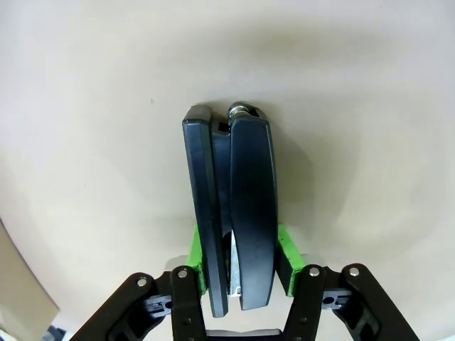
Give me the width of the smooth black stapler, please.
Answer:
roughly 3.5 centimeters
